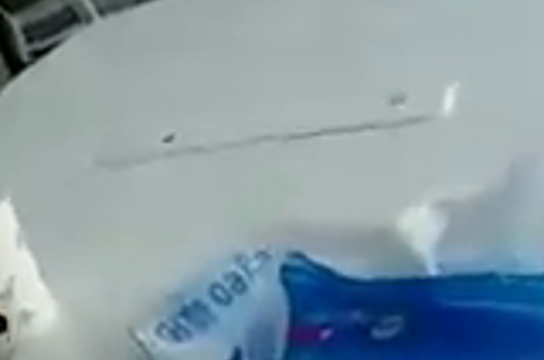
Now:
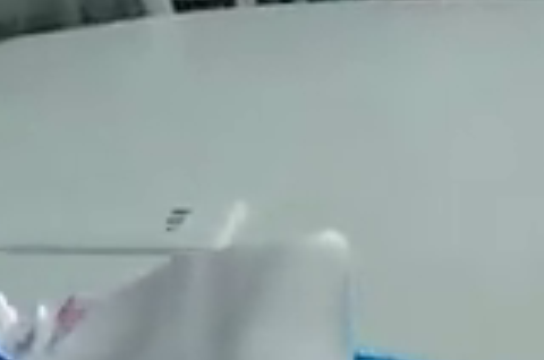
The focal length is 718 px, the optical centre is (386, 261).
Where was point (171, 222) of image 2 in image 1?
[394, 103]
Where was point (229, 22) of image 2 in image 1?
out of view
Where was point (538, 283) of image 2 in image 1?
out of view
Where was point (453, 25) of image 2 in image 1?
out of view
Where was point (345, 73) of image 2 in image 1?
out of view
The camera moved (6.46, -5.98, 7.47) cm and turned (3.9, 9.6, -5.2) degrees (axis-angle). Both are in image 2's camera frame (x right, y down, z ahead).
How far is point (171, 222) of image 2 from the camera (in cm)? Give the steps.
Match in image 1: (394, 103)
Lens distortion: too large to triangulate
Depth ~ 46.3 cm
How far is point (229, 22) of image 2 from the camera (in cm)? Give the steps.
Match in image 1: out of view, so can't triangulate
Depth ~ 91.4 cm
